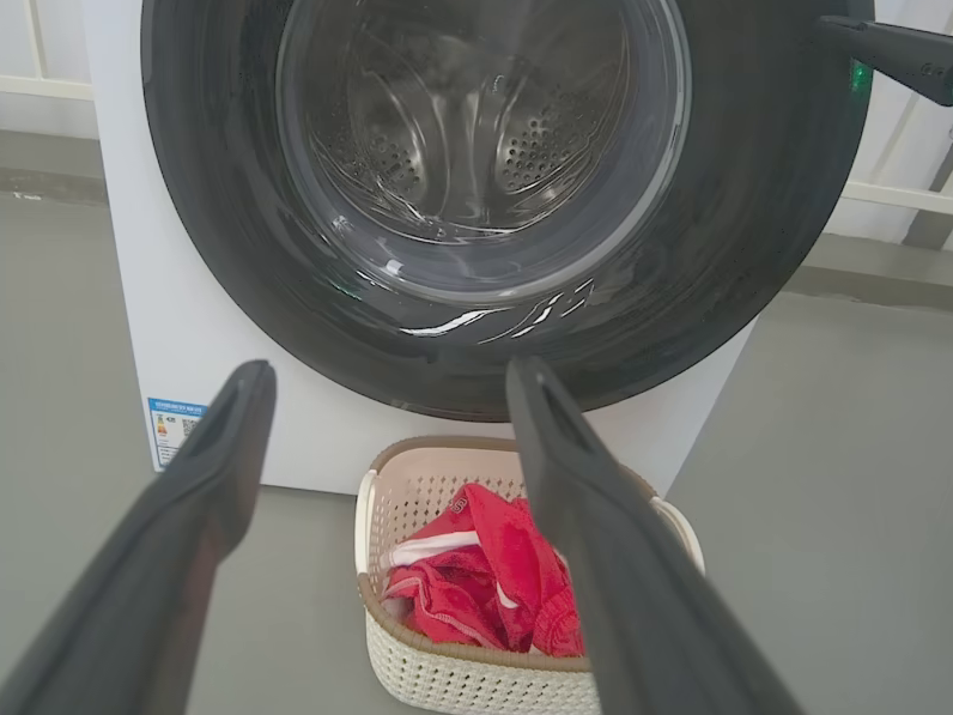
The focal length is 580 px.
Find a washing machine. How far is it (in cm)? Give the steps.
Position in the image: (481, 109)
Endpoints: (107, 177), (845, 177)
Apparent span = 845 − 107 = 738 px
Physical span ≈ 56.6 cm
Depth = focal length × physical span ÷ apparent span = 580 × 56.6 ÷ 738 = 44.5 cm
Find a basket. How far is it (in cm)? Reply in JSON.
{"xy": [450, 678], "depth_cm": 45.8}
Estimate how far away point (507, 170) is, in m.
0.514
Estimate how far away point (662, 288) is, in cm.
47.8
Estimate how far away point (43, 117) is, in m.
1.448
